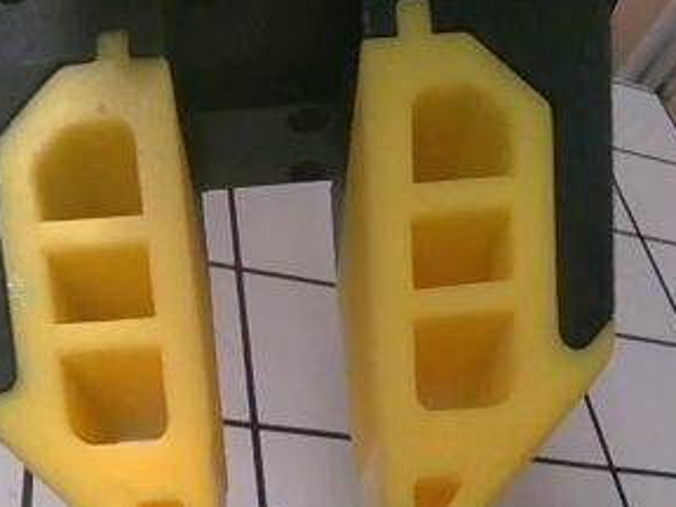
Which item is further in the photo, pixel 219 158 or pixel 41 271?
pixel 219 158

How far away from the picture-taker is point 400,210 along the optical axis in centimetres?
10.1

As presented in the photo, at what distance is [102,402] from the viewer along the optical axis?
0.108 metres

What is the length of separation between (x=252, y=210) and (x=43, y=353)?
1.408ft

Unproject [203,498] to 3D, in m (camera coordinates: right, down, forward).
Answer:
(-0.014, 0.026, 0.095)

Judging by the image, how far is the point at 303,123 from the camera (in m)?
0.147

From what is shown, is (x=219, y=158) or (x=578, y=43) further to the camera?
(x=219, y=158)

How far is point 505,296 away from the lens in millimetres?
101

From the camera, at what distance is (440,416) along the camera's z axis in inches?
3.89

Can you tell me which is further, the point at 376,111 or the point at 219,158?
the point at 219,158

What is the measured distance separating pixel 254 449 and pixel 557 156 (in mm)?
325

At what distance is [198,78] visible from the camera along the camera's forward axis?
0.445 feet

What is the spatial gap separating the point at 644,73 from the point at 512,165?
838 millimetres

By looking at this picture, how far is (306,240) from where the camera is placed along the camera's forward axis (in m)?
0.524

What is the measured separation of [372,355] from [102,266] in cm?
3.1

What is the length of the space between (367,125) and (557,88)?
0.81 inches

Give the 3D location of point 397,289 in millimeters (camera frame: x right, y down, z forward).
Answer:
(6, 4, 100)

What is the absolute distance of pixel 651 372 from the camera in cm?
56.4

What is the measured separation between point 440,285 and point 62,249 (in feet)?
0.144

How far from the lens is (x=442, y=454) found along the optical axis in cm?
9.8

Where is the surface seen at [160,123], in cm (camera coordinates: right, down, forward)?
(-1.9, -1.4, 10.1)
